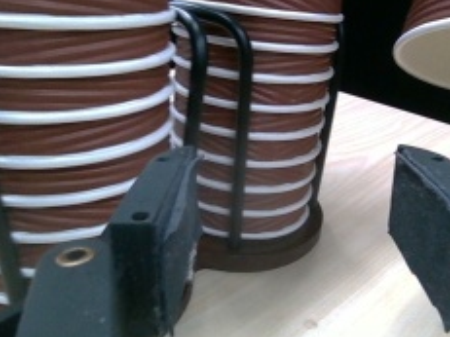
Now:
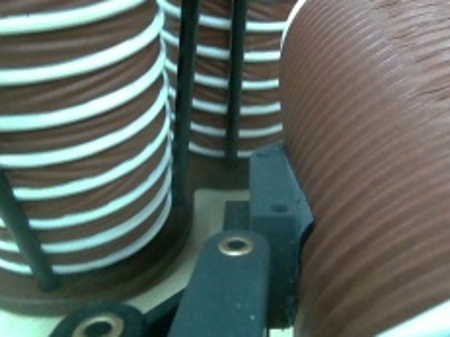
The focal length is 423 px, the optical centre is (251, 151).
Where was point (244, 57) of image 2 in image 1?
[249, 136]
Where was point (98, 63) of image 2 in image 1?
[106, 114]
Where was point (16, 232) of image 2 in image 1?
[7, 277]
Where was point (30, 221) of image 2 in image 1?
[23, 268]
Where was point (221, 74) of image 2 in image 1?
[227, 152]
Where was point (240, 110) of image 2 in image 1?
[244, 189]
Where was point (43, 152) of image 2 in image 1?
[46, 195]
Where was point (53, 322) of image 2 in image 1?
out of view
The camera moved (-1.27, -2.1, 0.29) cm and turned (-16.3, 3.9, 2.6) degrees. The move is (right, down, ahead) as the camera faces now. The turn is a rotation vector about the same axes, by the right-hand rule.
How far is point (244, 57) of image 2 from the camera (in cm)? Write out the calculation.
Match in image 1: (249, 136)
Lens distortion: small
With the camera's turn undone = (249, 136) rotated by (16.3, -3.9, -2.6) degrees = (216, 11)
Shift in y = 11 - 57 = -46 px
Pixels from centre = 11 - 151 = -140 px
Depth = (focal length * move down - pixels from centre * move ahead) / shift = (423 * (-2.1) - (-140) * 0.29) / (-46) = (-888.3 - (-40.6)) / (-46) = -847.7 / (-46) = 18.4 cm
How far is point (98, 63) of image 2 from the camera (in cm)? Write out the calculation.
Match in image 1: (106, 114)
Lens distortion: small
With the camera's turn undone = (106, 114) rotated by (16.3, -3.9, -2.6) degrees = (57, -9)
Shift in y = -9 - 63 = -72 px
Pixels from centre = -9 - 151 = -160 px
Depth = (focal length * move down - pixels from centre * move ahead) / shift = (423 * (-2.1) - (-160) * 0.29) / (-72) = (-888.3 - (-46.4)) / (-72) = -841.9 / (-72) = 11.7 cm
